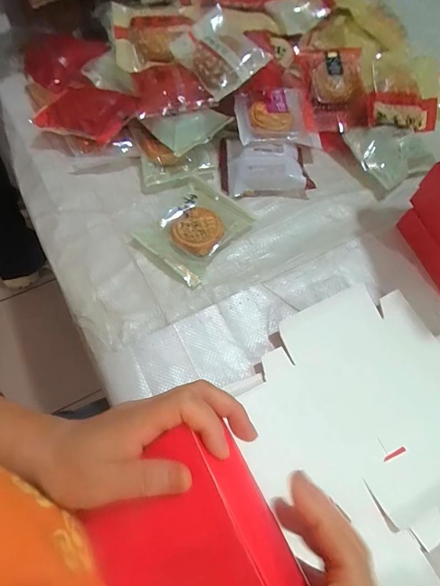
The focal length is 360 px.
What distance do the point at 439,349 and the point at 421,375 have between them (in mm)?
42

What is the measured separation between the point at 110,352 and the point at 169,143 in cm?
29.9

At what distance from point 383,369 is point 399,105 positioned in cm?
37.2

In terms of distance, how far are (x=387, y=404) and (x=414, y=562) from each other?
0.14 meters

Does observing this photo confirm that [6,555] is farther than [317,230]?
No

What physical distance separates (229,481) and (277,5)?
63.2 centimetres

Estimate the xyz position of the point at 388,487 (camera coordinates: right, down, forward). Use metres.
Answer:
(0.170, 0.196, 0.361)

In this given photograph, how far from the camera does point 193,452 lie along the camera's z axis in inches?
9.12

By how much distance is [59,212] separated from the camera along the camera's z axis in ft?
1.67

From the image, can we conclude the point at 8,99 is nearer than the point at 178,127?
No

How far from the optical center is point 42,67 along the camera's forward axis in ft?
1.87

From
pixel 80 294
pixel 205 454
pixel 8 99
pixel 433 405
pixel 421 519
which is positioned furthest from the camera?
pixel 8 99

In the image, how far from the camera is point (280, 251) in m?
0.48

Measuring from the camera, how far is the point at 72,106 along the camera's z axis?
525mm

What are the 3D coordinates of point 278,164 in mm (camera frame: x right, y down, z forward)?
(82, -181, 504)

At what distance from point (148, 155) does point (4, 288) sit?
0.86 metres

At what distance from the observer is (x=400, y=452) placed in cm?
37.6

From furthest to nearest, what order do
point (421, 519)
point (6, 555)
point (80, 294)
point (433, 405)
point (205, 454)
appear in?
point (80, 294) > point (433, 405) > point (421, 519) > point (205, 454) > point (6, 555)

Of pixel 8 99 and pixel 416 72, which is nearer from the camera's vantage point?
pixel 416 72

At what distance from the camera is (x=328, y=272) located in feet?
1.54

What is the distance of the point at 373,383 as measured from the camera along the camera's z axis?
404 millimetres

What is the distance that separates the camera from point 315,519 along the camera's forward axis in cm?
20.9

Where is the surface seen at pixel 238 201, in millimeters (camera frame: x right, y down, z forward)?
(27, -132, 516)
